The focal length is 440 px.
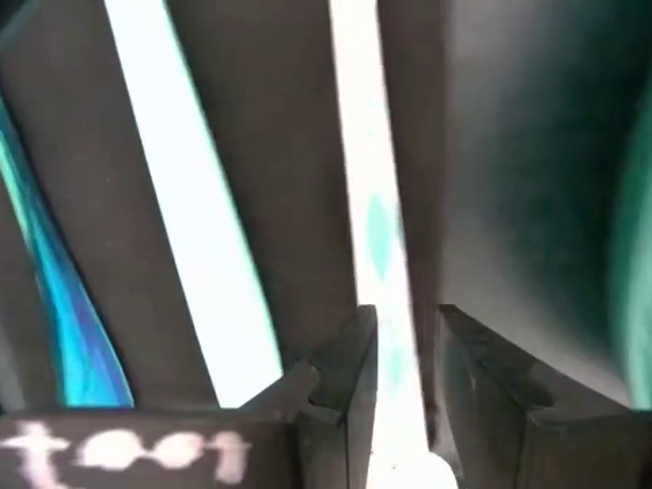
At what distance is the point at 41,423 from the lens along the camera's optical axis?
0.123ft

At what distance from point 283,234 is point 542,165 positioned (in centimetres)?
7.7

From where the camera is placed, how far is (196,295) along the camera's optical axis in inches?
4.77

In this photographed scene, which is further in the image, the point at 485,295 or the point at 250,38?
the point at 485,295

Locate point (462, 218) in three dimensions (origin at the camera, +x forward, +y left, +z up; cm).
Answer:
(12.6, -4.0, 0.8)

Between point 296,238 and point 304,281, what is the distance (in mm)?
13

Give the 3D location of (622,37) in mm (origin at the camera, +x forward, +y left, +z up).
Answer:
(111, -80, 56)

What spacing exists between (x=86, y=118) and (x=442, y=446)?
14.2 centimetres

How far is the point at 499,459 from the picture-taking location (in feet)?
0.214

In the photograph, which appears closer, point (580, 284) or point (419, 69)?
point (419, 69)

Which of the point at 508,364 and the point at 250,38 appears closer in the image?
the point at 508,364

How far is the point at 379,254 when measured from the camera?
4.72 inches

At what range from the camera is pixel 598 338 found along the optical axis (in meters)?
0.149

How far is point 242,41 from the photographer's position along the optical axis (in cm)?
10.0

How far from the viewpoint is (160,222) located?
113mm

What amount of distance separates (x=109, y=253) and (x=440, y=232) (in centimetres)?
8.9

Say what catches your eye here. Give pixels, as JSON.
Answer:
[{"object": "thin pale utensil handle", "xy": [382, 299]}]

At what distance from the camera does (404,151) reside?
114mm
